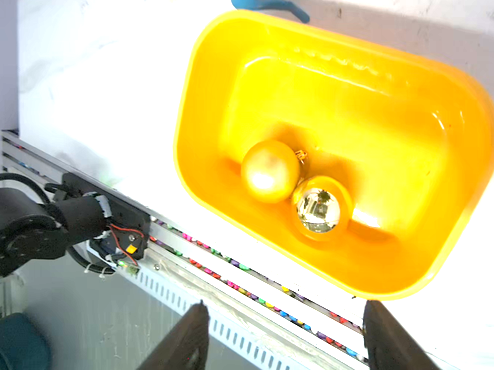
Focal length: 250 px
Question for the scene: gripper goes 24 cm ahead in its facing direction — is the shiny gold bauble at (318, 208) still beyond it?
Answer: Nope.
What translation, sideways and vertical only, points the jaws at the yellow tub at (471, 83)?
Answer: 11.6 cm to the right, 6.6 cm up.
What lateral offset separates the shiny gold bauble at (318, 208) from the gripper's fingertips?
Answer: 3.0 cm to the right.
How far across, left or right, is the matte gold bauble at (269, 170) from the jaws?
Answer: 1.6 cm to the left.
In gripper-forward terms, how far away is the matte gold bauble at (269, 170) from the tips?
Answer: Approximately 15.3 cm.
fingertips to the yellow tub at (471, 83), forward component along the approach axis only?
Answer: Approximately 10.1 cm.
